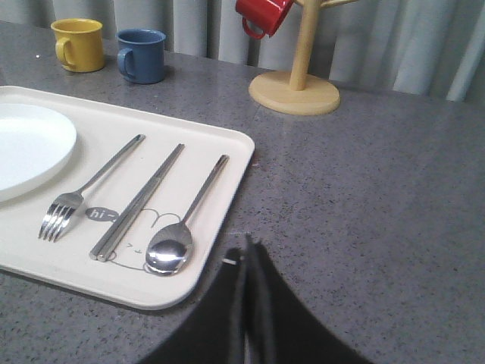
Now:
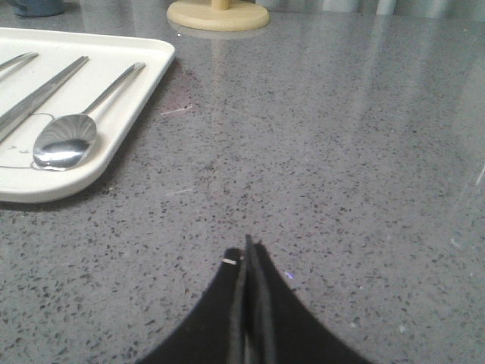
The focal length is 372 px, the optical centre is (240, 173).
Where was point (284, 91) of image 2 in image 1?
[344, 201]
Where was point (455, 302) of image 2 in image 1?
out of view
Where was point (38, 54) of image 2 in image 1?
[145, 137]
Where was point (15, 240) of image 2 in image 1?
[134, 341]
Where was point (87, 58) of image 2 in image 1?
[183, 146]
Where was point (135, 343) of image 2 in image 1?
out of view
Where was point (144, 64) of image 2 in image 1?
[228, 158]
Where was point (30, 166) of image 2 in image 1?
[143, 268]
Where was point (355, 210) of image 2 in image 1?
[388, 354]
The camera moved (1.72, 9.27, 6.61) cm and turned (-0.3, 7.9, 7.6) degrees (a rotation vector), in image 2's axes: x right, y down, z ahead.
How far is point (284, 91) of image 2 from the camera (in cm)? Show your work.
Match in image 1: (344, 201)
Lens distortion: small
Without the rotation = (344, 201) rotated by (0.3, -7.9, -7.6) degrees = (293, 188)
Shift in y = 188 − 91 = 97 px
Pixels from centre = 188 − 173 = 15 px
Depth = (focal length × move down − pixels from centre × move ahead) / shift = (372 × 9.27 − 15 × 6.61) / 97 = (3448.44 − 99.15) / 97 = 3349.29 / 97 = 34.5 cm
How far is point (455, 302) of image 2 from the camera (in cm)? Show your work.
Match in image 1: out of view, so can't triangulate
Depth ≈ 16.7 cm
